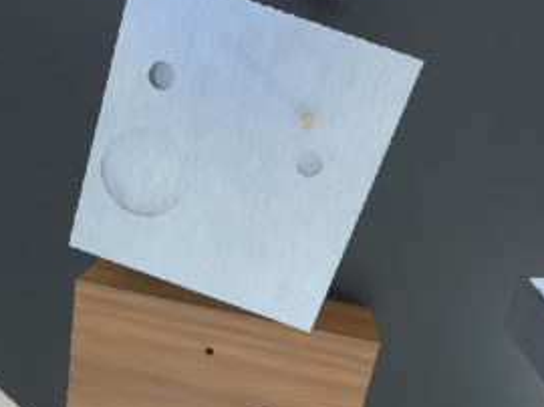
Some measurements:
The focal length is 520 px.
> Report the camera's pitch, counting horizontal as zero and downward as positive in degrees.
75 degrees
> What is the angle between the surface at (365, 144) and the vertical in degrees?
90 degrees
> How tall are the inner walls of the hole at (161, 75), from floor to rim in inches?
0.4 inches
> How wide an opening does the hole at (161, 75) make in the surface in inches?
0.6 inches
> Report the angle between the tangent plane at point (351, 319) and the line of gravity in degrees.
0 degrees
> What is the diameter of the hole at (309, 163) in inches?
0.5 inches
